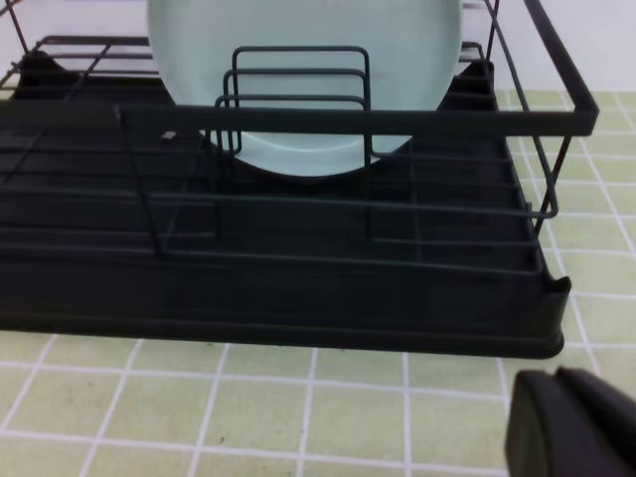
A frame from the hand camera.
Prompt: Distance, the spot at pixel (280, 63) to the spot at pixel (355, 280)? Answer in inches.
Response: That's roughly 6.2 in.

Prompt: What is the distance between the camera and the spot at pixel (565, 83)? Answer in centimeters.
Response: It's 29.7 cm away.

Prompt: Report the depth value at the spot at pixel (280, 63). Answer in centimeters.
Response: It's roughly 40.3 cm from the lens.

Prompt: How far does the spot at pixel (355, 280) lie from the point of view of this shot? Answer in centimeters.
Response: Roughly 35.6 cm.

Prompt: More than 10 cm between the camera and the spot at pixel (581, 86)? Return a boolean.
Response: True

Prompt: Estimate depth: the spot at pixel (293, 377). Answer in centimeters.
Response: Depth: 31.3 cm.

